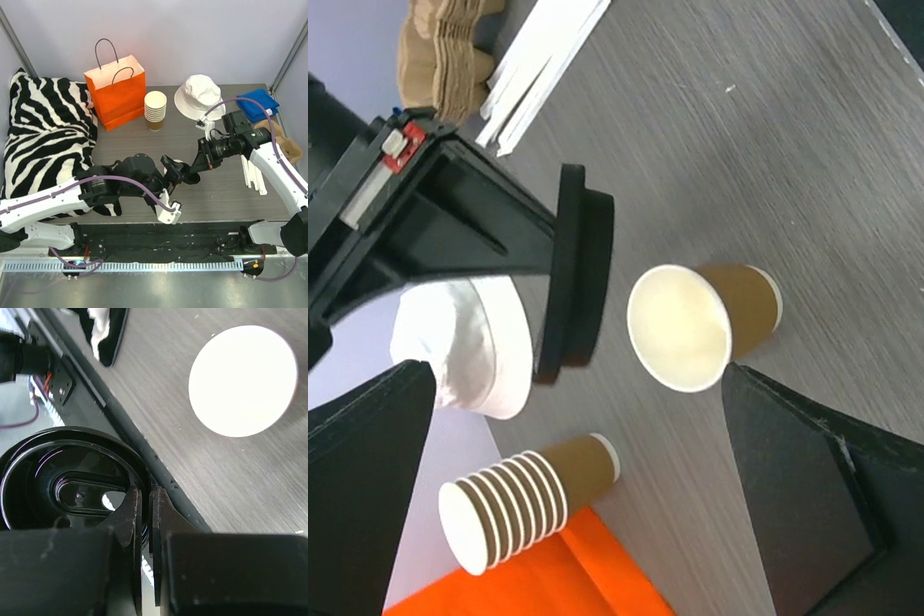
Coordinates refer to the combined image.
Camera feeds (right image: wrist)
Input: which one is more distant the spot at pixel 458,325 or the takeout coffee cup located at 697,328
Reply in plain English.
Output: Comparing how far the spot at pixel 458,325 and the takeout coffee cup located at 697,328 are from the camera, the farther is the spot at pixel 458,325.
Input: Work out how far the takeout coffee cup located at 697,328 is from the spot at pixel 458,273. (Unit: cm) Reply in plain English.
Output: The segment joining the takeout coffee cup located at 697,328 and the spot at pixel 458,273 has a length of 16.6 cm.
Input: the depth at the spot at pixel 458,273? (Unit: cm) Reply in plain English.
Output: The camera sees the spot at pixel 458,273 at a depth of 22.5 cm.
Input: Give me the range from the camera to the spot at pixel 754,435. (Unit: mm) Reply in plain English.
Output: From where the picture was taken, the spot at pixel 754,435 is about 126 mm away.
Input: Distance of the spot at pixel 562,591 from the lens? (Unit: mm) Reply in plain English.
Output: The spot at pixel 562,591 appears at a camera distance of 535 mm.
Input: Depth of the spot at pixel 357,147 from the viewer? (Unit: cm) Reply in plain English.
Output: Looking through the camera, the spot at pixel 357,147 is about 18.3 cm away.
